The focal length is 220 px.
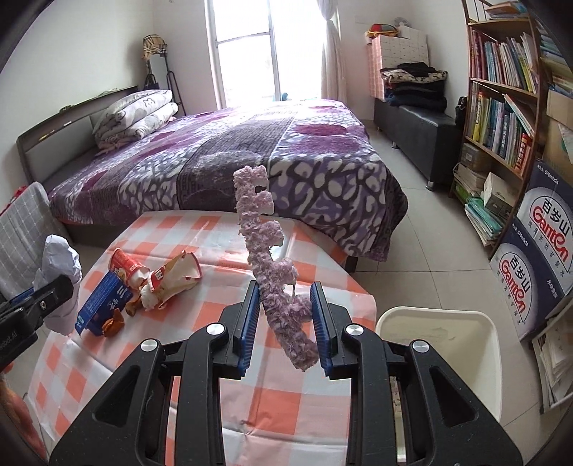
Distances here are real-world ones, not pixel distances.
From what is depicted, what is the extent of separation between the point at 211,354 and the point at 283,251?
13.25 inches

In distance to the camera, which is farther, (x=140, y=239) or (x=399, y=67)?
(x=399, y=67)

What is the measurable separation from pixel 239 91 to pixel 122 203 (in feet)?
7.386

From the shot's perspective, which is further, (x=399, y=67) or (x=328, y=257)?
(x=399, y=67)

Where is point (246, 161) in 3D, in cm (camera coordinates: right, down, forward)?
(-10.0, -18.1, 52.0)

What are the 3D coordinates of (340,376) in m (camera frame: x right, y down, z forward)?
(0.019, 0.051, 0.065)

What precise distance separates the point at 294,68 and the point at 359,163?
222.3cm

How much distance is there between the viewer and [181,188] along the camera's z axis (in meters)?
0.540

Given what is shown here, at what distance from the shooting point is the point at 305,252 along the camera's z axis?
1.316 ft

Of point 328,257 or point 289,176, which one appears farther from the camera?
point 289,176

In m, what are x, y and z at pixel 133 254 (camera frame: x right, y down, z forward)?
(-0.337, 0.045, 0.401)

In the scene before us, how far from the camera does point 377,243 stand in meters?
0.505

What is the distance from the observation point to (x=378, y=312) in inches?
21.57

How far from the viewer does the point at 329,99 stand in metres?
1.924

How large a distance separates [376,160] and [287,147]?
0.242 metres

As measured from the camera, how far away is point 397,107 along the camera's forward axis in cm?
127.5

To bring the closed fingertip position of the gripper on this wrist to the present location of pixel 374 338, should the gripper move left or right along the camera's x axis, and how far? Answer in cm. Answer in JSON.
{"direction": "right", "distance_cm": 3.1}

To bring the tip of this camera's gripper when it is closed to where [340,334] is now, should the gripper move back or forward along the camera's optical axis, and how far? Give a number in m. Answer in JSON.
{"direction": "back", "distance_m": 0.052}

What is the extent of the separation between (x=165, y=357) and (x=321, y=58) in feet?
8.154

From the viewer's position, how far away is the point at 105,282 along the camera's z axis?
1.006 feet

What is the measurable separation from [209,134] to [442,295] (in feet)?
3.520

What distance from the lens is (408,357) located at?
6.2cm

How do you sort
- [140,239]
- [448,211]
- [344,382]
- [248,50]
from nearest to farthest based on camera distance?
1. [344,382]
2. [140,239]
3. [448,211]
4. [248,50]

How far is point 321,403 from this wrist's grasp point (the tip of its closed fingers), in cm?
17.5

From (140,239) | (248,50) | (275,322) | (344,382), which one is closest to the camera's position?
(275,322)

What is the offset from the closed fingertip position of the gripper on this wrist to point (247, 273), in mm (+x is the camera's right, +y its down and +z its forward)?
(-64, 27, 220)

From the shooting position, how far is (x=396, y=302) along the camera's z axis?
22.22 inches
